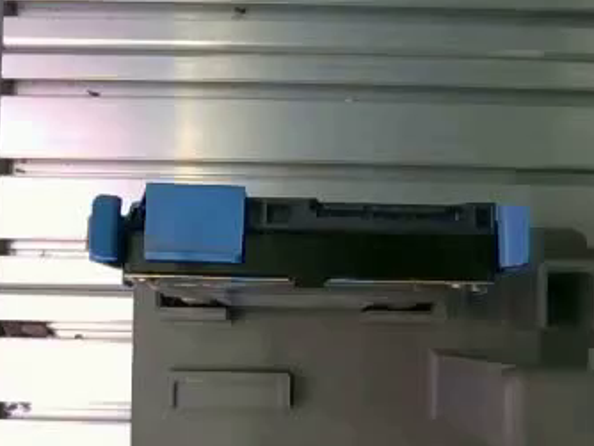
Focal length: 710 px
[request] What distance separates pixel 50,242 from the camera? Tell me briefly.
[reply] The camera's distance to pixel 50,242 comes out to 34.6cm.
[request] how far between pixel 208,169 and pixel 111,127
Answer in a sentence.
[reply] In the real scene, pixel 208,169 and pixel 111,127 are separated by 5.3cm, point to point.
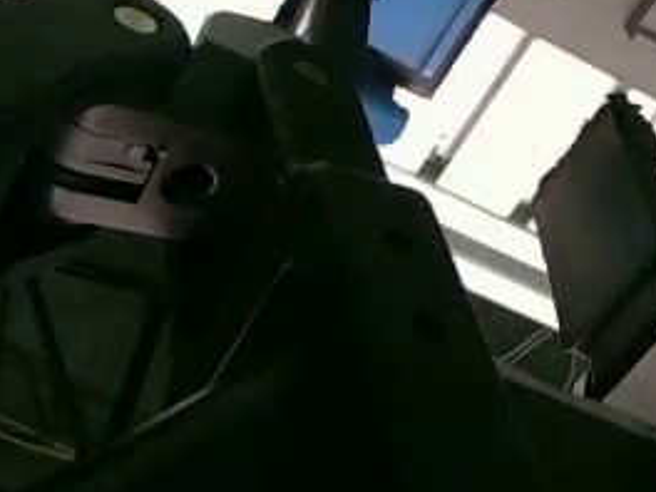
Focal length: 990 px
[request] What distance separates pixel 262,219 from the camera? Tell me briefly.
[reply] The camera's distance to pixel 262,219 comes out to 9.9cm.
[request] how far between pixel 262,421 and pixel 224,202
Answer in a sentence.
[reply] In the real scene, pixel 262,421 and pixel 224,202 are separated by 3.4cm, point to point.
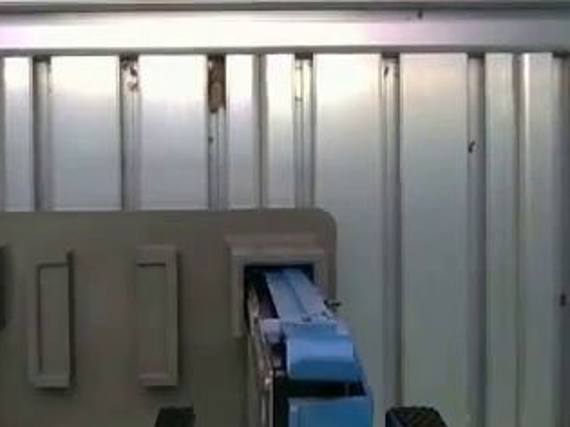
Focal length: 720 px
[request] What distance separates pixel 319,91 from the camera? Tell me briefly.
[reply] The camera's distance to pixel 319,91 comes out to 32.7cm.
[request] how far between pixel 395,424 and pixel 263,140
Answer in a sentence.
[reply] In the real scene, pixel 395,424 and pixel 263,140 are separated by 19.6cm, point to point.
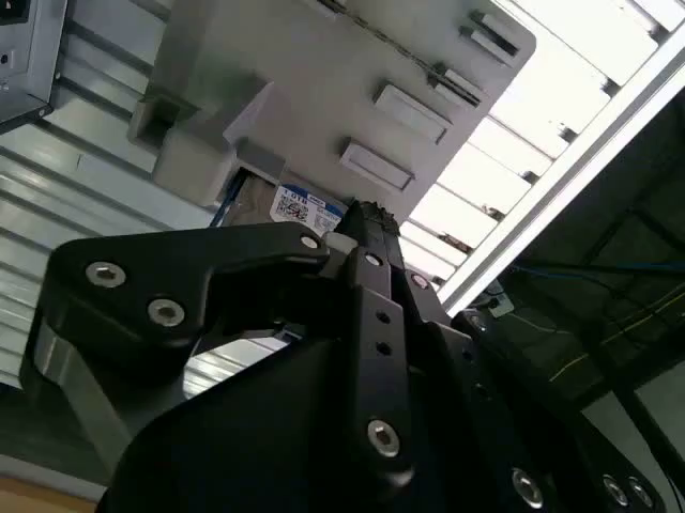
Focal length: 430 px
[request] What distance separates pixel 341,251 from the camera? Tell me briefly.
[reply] The camera's distance to pixel 341,251 comes out to 12.4cm.
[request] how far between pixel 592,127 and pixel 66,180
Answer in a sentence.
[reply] In the real scene, pixel 592,127 and pixel 66,180 are separated by 41.5cm, point to point.
